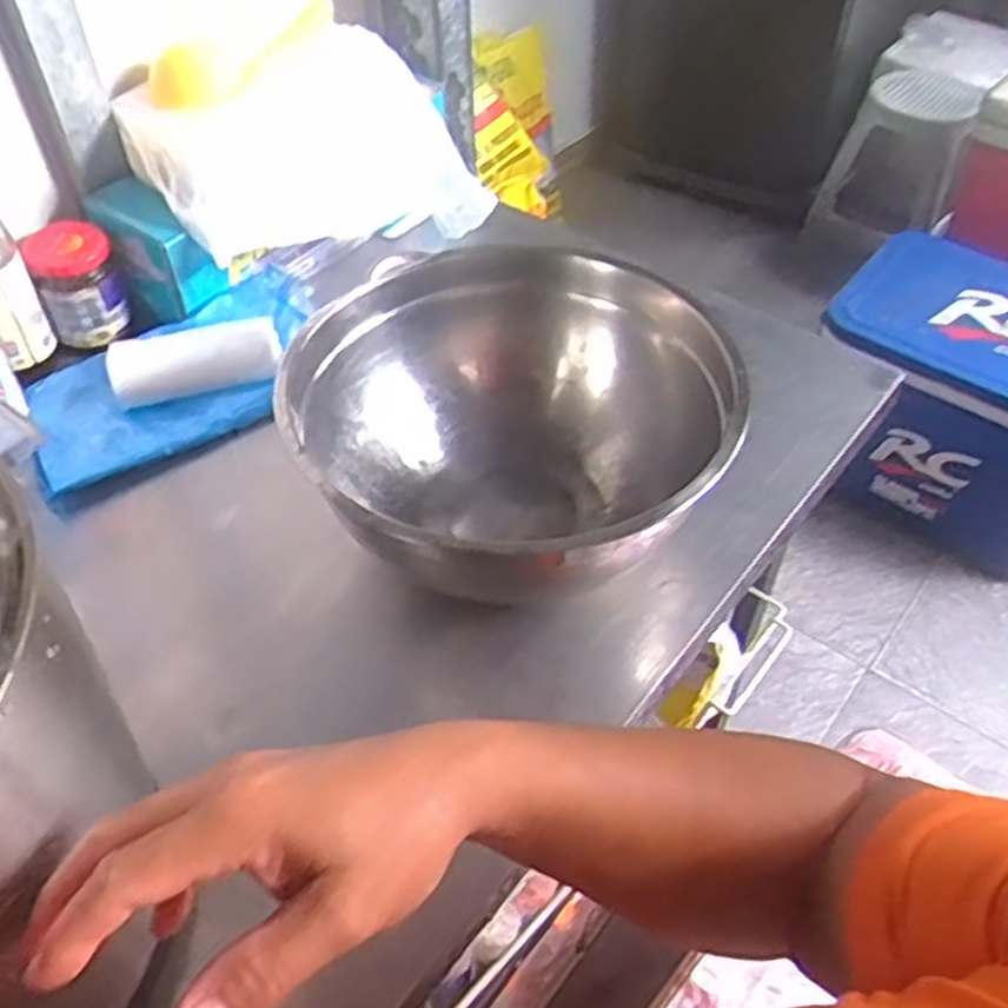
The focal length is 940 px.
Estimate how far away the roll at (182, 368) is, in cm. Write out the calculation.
Endpoints: (108, 379), (282, 348)
Actual span ≈ 14.4 cm
Apparent span = √((282 - 108)² + (379 - 348)²) = 177 px
Depth = focal length × actual span / apparent span = 940 × 14.4 / 177 = 76.5 cm
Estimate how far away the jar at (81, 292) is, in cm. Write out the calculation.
Endpoints: (54, 222), (108, 346)
Actual span ≈ 11.6 cm
Apparent span = √((108 - 54)² + (346 - 222)²) = 135 px
Depth = focal length × actual span / apparent span = 940 × 11.6 / 135 = 80.8 cm
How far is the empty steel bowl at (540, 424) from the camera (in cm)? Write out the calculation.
Endpoints: (272, 407), (750, 407)
Actual span ≈ 32.2 cm
Apparent span = 750 - 272 = 478 px
Depth = focal length × actual span / apparent span = 940 × 32.2 / 478 = 63.3 cm
